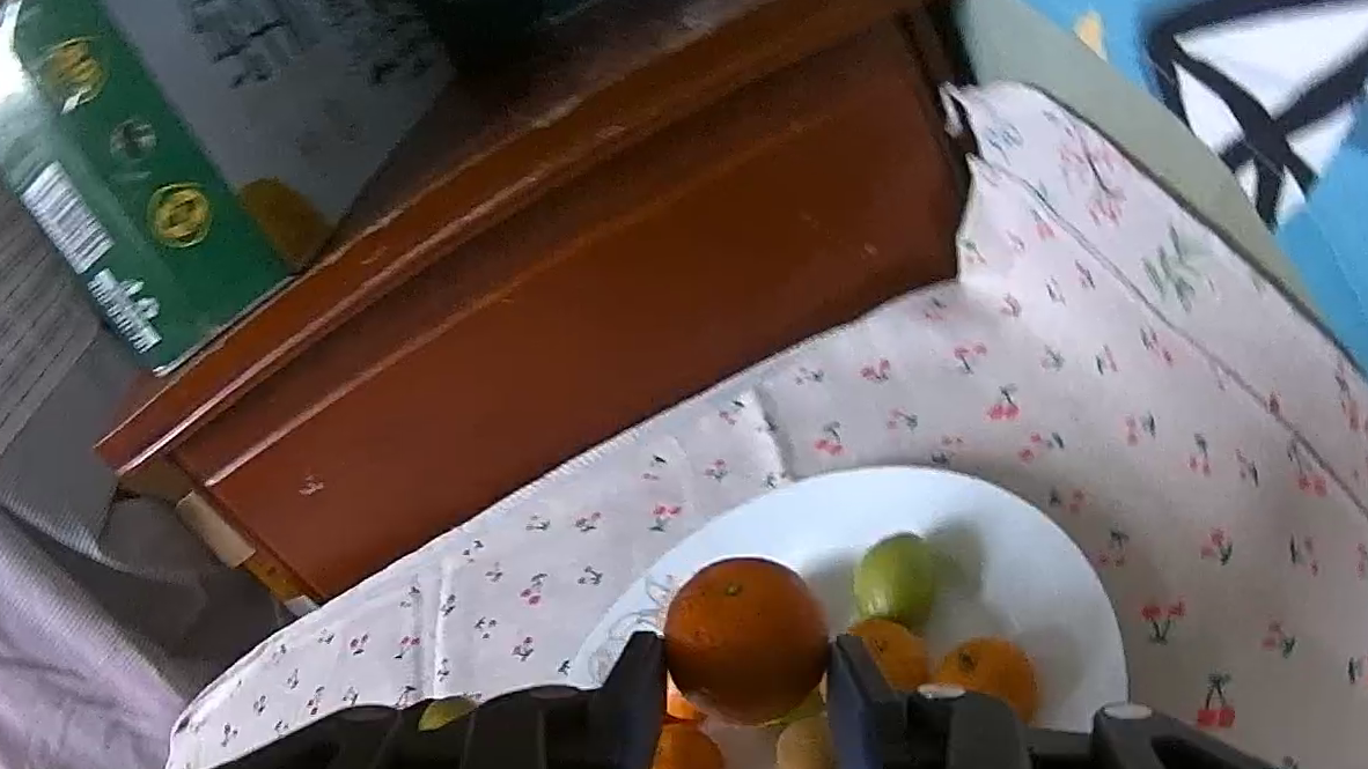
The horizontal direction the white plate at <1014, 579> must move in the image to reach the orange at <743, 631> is left.
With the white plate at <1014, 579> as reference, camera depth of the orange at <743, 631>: closer.
